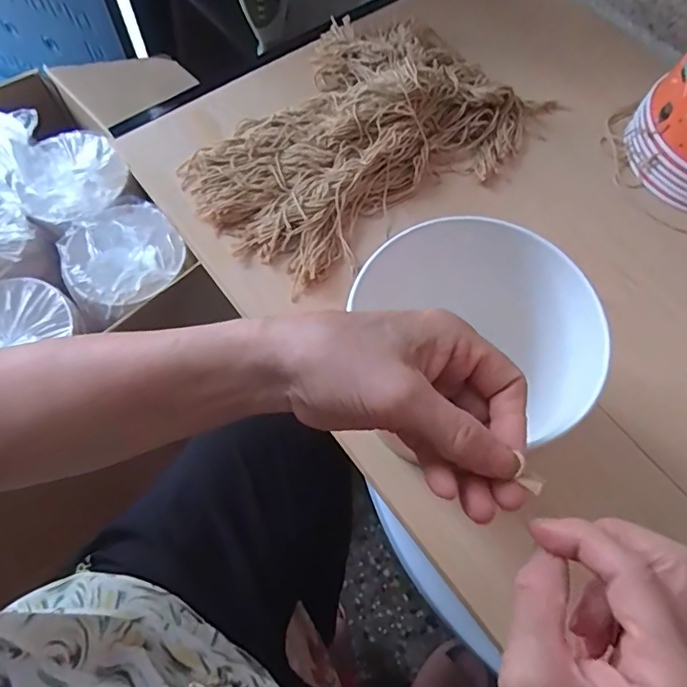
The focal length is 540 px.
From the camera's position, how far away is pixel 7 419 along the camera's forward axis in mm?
300

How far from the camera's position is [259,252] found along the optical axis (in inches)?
20.04

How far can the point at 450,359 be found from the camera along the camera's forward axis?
0.26m

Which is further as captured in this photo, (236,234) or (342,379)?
(236,234)

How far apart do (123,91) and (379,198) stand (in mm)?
762

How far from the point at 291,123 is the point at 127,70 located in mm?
638

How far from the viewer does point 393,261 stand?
356 millimetres

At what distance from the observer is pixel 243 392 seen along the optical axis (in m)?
0.28

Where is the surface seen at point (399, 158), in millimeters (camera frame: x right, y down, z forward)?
(56, -185, 539)

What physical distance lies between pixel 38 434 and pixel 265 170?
33.6 cm

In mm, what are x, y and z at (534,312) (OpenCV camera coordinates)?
(122, -20, 344)

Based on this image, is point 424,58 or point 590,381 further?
point 424,58

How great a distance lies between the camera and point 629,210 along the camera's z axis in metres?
0.56

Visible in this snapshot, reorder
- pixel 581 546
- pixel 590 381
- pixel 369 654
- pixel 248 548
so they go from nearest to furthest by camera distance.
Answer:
pixel 581 546 → pixel 590 381 → pixel 248 548 → pixel 369 654

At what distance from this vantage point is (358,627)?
970mm

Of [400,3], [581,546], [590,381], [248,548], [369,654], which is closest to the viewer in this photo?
[581,546]

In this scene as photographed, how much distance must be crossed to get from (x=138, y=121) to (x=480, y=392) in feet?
1.62

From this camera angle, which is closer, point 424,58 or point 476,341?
point 476,341

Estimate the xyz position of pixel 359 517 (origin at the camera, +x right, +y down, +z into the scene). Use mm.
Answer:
(30, 338, 1044)

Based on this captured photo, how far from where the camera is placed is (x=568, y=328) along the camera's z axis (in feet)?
1.11

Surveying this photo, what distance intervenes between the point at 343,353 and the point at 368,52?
492 mm

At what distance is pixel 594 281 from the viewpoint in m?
0.53

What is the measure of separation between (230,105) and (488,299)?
0.42 meters
